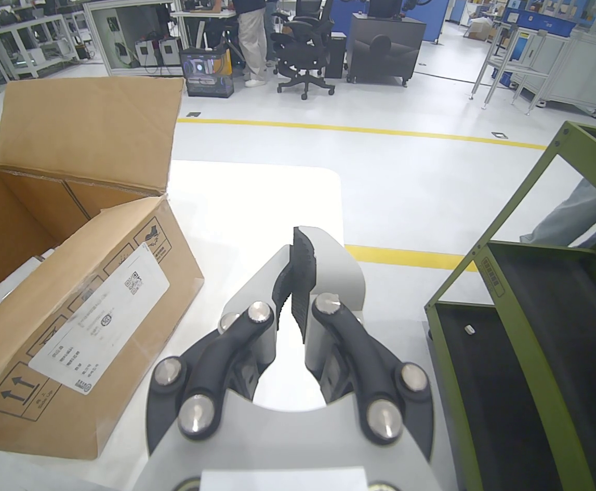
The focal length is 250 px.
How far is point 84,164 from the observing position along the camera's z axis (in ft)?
0.843

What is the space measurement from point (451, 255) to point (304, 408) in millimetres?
1223

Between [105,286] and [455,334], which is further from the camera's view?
[455,334]

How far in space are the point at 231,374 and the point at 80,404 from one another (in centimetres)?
25.5

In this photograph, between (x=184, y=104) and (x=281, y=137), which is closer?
(x=281, y=137)

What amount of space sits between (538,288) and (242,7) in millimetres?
3257

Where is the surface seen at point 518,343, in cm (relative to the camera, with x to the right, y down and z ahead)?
(45.9, 20.4, 49.4)

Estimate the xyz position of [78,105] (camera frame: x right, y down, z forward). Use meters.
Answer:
(-0.245, -0.157, 0.259)

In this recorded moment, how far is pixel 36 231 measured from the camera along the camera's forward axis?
0.351m

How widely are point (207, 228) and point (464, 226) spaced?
142.3 cm

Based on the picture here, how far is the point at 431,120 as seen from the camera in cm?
226.9

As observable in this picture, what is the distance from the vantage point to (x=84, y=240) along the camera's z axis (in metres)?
0.230

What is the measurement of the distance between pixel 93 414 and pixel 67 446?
0.111 ft

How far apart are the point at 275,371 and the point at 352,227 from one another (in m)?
1.128

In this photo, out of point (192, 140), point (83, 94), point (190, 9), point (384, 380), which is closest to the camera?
point (384, 380)

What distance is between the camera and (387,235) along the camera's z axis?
1313 millimetres

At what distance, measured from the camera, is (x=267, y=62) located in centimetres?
311.7

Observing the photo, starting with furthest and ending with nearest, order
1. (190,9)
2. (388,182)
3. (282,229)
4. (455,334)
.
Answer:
(190,9)
(388,182)
(455,334)
(282,229)

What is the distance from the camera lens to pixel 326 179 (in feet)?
1.809

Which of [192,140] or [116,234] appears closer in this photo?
[116,234]

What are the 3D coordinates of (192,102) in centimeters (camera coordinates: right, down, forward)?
(-108.9, -145.3, 247.9)

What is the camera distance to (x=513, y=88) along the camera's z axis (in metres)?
2.993

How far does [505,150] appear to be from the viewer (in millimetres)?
1958
